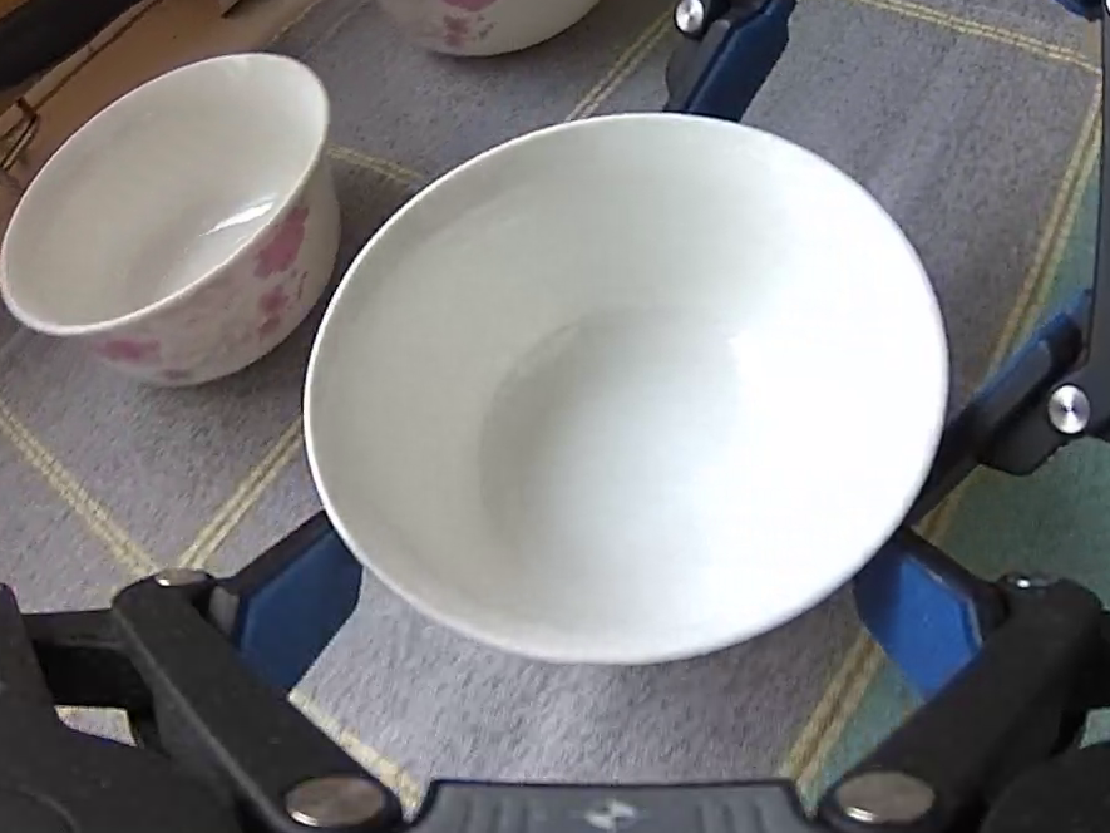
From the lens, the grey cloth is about 0.252 m away.
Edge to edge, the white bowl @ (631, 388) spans 0.103 m.
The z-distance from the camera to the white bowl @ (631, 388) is 0.183 m.
